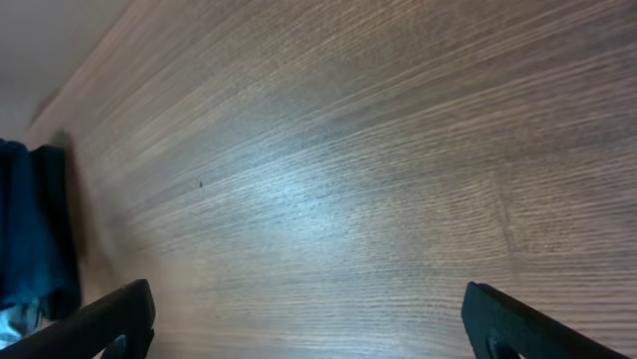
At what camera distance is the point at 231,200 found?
29.2 centimetres

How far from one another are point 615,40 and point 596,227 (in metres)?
0.086

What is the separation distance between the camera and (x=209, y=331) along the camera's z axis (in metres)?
0.323

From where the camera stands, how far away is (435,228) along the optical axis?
194mm

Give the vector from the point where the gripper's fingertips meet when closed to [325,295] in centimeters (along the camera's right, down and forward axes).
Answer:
(0.8, 5.3, 14.6)

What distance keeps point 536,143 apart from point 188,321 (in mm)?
350

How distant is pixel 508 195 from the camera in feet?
0.565

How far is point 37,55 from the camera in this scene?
41.2cm

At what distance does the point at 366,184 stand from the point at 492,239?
0.080m

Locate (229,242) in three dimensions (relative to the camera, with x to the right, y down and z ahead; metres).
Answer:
(-0.079, 0.059, 0.298)

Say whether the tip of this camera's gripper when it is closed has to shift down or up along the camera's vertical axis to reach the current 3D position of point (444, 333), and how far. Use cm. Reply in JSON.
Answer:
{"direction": "down", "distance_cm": 5.9}

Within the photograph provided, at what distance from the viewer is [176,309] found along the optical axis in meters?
0.353

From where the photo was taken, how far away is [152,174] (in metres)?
0.362

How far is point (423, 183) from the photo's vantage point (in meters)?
0.197

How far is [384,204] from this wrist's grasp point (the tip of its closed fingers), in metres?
0.126

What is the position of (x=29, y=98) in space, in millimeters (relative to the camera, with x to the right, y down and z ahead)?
(-452, -126, 504)

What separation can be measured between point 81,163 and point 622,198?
58.0 centimetres

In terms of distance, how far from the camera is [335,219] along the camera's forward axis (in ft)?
0.763

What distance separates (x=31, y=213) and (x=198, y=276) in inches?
12.41

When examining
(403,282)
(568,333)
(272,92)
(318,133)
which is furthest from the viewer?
(272,92)

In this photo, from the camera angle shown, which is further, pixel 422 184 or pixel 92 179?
pixel 92 179

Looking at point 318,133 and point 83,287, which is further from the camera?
point 83,287

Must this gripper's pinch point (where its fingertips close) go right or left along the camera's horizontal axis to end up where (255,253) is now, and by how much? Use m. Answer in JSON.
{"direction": "left", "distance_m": 0.052}

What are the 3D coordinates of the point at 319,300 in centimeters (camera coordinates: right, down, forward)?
(0.3, 9.3, 24.5)

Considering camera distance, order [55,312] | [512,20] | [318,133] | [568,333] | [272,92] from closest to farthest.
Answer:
1. [568,333]
2. [512,20]
3. [318,133]
4. [272,92]
5. [55,312]

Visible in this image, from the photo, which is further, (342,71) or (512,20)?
(342,71)
